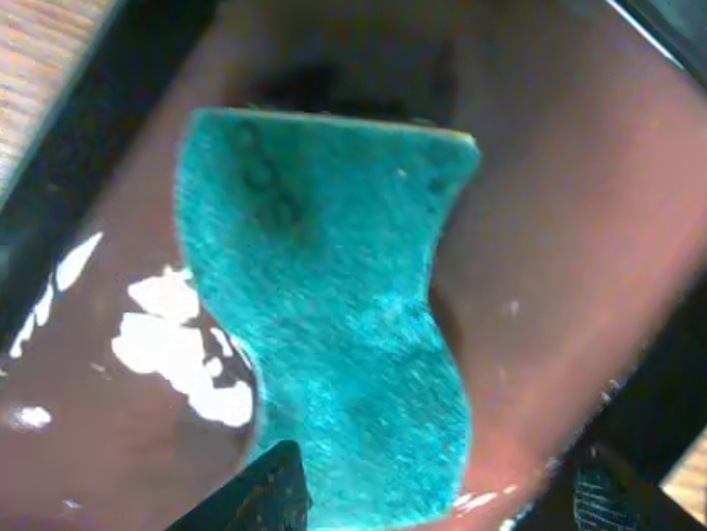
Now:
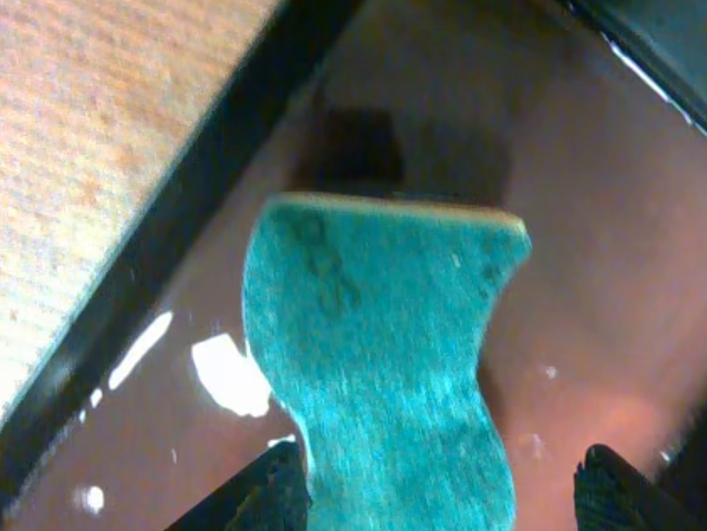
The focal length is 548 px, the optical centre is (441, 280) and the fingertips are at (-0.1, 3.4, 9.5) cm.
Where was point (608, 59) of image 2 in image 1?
out of view
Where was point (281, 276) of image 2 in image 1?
[215, 190]
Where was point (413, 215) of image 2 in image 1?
[356, 127]
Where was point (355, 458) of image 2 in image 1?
[306, 382]
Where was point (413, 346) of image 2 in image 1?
[360, 265]
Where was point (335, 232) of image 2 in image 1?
[271, 142]
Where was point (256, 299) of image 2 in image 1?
[190, 217]
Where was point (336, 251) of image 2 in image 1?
[274, 163]
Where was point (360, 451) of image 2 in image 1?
[309, 374]
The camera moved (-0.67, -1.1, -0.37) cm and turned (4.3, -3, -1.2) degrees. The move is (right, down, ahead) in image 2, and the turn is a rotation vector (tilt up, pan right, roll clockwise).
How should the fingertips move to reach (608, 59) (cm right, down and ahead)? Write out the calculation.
Match in image 1: out of view, so can't triangulate
Estimated depth ~ 16.4 cm
Right of the camera = (x - centre x) * depth / focal length = (608 - 441) * 16.4 / 548 = 5.0 cm
Down from the camera = (y - centre y) * depth / focal length = (59 - 280) * 16.4 / 548 = -6.6 cm
From the fingertips = (right, down, depth) - fingertips = (5.0, -6.6, 16.4) - (-0.1, 3.4, 9.5) = (5.1, -10.0, 6.9) cm
Between the fingers? no
